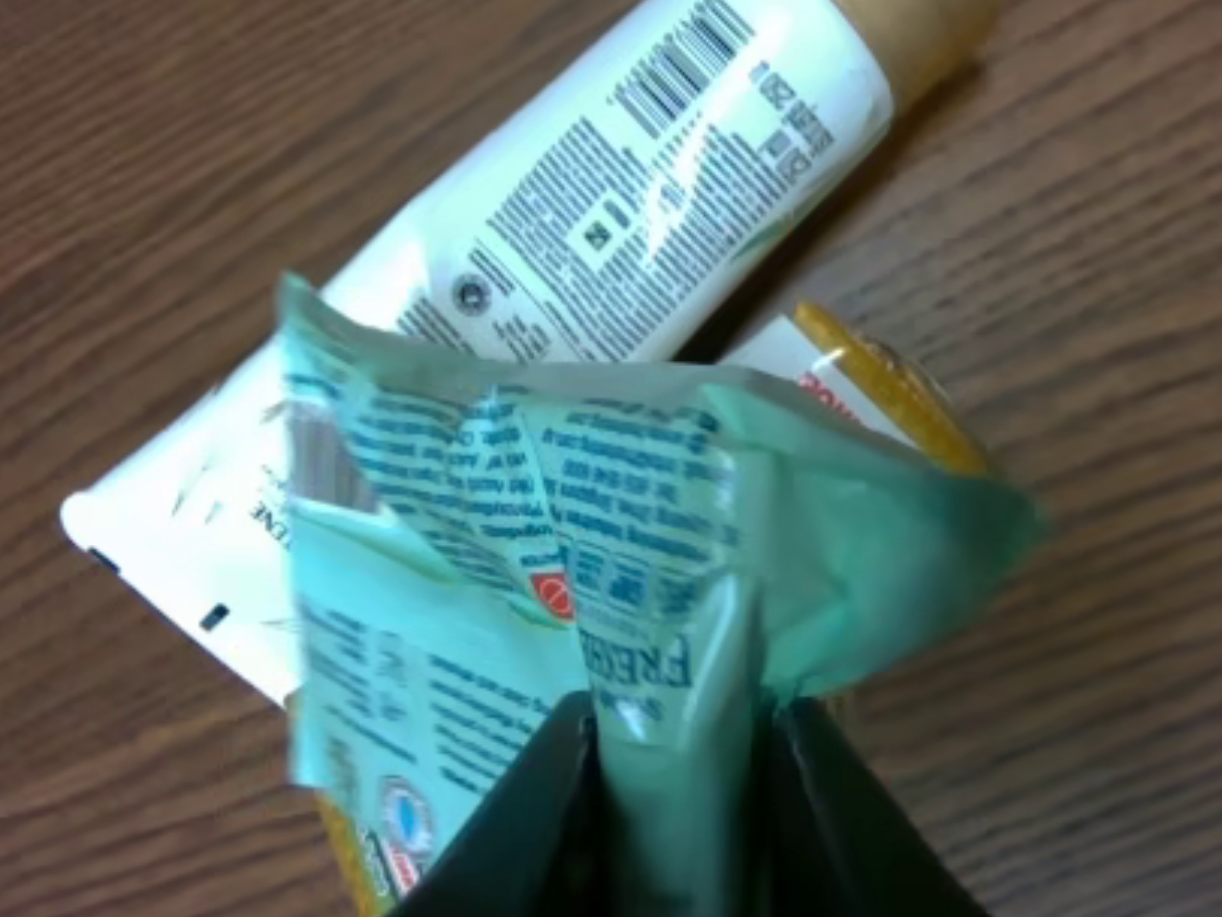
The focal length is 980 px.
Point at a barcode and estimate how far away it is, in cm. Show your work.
Location: (701, 46)
Opposite edges: (633, 116), (732, 11)
Size in the image = √((732 − 633)² + (116 − 11)²) = 144 px
True size ≈ 2.5 cm
Distance from the camera = focal length × true size ÷ size in the image = 980 × 2.5 ÷ 144 = 17.0 cm
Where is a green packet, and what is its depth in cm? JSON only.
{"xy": [647, 535], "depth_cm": 8.3}
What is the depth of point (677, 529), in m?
0.08
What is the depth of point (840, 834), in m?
0.07
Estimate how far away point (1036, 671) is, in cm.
19.8
